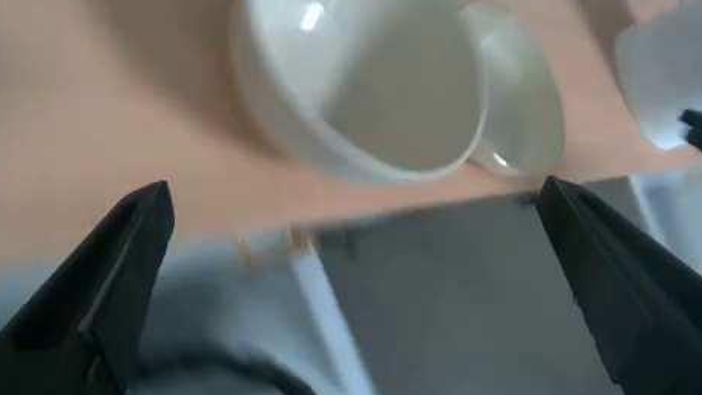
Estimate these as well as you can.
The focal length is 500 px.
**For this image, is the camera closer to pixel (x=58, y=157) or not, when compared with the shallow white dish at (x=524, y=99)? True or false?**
True

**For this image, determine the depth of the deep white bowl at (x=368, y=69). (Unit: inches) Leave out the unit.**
11.8

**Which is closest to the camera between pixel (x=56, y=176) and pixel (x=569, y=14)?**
pixel (x=56, y=176)

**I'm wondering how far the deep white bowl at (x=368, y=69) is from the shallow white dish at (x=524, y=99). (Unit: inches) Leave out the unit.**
6.7

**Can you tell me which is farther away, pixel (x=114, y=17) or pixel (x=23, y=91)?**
pixel (x=114, y=17)

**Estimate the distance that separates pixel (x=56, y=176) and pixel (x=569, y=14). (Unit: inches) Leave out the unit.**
20.7

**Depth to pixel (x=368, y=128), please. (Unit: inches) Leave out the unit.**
11.3

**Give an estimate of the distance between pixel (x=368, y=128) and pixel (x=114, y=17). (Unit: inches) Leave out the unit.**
5.6

